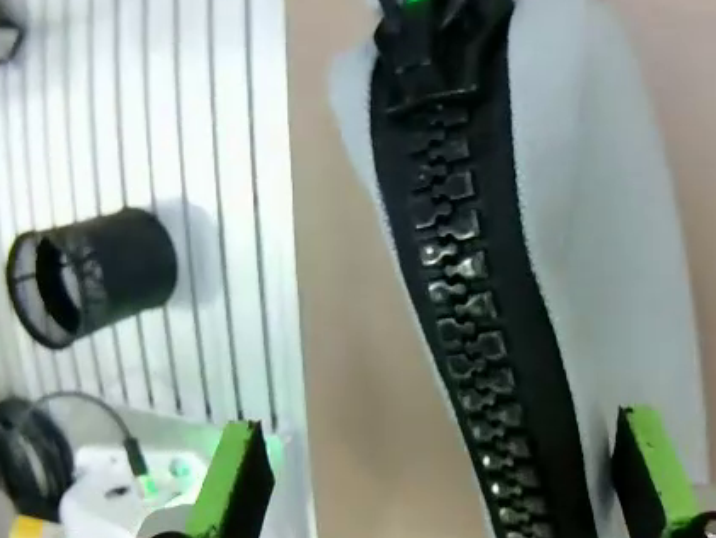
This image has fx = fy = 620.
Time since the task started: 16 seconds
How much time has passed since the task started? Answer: 16 seconds have passed since the task started.
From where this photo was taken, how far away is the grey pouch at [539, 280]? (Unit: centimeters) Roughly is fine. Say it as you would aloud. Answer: Twelve centimetres.
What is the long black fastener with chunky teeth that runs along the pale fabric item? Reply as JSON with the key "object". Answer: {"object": "zipper"}
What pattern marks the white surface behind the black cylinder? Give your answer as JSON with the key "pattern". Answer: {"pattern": "parallel lines"}
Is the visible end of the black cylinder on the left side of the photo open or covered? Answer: Open
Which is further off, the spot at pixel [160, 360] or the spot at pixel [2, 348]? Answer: The spot at pixel [2, 348].
